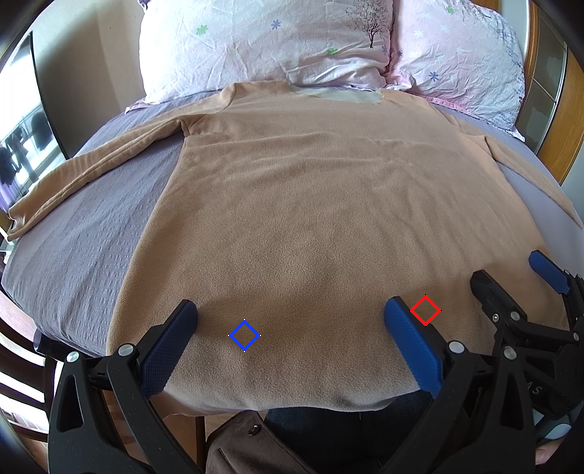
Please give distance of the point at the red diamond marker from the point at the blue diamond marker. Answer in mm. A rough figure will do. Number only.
89

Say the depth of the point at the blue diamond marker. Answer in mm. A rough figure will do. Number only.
94

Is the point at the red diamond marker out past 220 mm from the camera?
nope

